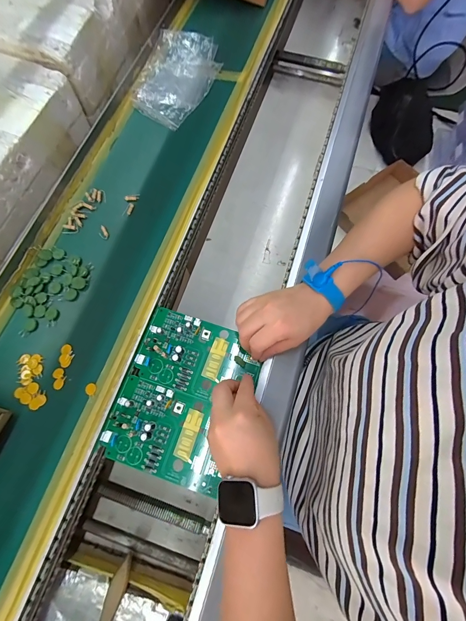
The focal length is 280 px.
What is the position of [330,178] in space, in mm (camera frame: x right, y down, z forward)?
(154, -208, 448)

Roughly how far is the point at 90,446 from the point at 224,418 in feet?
0.582

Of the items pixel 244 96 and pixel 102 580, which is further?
pixel 244 96

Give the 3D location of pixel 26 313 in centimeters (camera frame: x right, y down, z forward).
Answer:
(-27.9, 0.4, 38.3)

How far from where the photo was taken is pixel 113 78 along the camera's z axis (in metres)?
0.572

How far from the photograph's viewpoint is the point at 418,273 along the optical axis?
1.114 ft

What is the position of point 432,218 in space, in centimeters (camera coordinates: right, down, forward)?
(21.6, -9.9, 30.8)

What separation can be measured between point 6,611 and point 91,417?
0.612 feet

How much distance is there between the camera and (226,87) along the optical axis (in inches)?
20.16

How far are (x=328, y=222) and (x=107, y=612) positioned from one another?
581 millimetres

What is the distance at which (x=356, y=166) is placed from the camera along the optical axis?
0.746 m

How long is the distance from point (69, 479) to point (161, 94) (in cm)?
60.0

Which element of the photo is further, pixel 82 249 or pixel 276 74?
pixel 276 74

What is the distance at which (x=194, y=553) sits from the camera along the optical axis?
384mm

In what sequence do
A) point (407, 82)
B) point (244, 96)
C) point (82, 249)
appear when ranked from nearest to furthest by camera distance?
point (82, 249) < point (244, 96) < point (407, 82)

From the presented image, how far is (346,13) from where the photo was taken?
72.3cm

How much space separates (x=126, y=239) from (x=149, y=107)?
0.256 meters

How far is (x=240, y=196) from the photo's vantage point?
1.834 feet

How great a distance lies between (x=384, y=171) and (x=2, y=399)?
0.877 metres

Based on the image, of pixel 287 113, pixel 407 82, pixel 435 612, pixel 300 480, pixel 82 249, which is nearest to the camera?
pixel 435 612

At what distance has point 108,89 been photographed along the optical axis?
56.7cm

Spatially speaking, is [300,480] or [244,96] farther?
[244,96]

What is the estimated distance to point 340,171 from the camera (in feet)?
1.492
